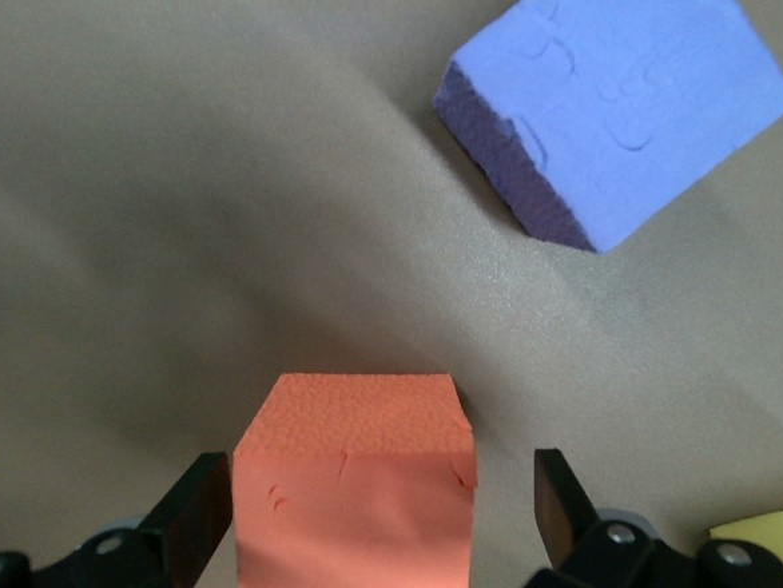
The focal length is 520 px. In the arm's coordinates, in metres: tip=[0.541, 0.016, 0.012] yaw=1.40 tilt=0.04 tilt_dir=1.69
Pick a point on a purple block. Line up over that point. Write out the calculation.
Purple block: pixel (630, 74)
Going straight down, the gripper lands at: (383, 457)
Error right in the picture ≈ 0.059 m
Error up in the picture ≈ 0.107 m
Picture right, in the arm's axes = (cos(yaw), sin(yaw)) = (cos(1.40), sin(1.40)) = (0.170, 0.985)
Picture up, in the arm's axes = (-sin(yaw), cos(yaw)) = (-0.985, 0.170)
Move = error right × picture right + error up × picture up = 0.059 × (0.170, 0.985) + 0.107 × (-0.985, 0.170) = (-0.095, 0.076) m
Target = tip + move = (0.541, 0.016) + (-0.095, 0.076) = (0.446, 0.092) m
Distance to move = √((-0.095)² + 0.076²) = 0.122 m
Lined up before moving (within 0.02 m)? 0.122 ≥ 0.02, so no
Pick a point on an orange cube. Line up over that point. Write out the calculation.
Orange cube: pixel (356, 464)
Going straight down, the gripper lands at: (383, 457)
Error right in the picture ≈ -0.005 m
Error up in the picture ≈ 0.018 m
Picture right, in the arm's axes = (cos(yaw), sin(yaw)) = (cos(1.40), sin(1.40)) = (0.170, 0.985)
Picture up, in the arm's axes = (-sin(yaw), cos(yaw)) = (-0.985, 0.170)
Move = error right × picture right + error up × picture up = -0.005 × (0.170, 0.985) + 0.018 × (-0.985, 0.170) = (-0.019, -0.002) m
Target = tip + move = (0.541, 0.016) + (-0.019, -0.002) = (0.522, 0.014) m
Distance to move = √((-0.019)² + (-0.002)²) = 0.019 m
Lined up before moving (within 0.02 m)? 0.019 < 0.02, so yes
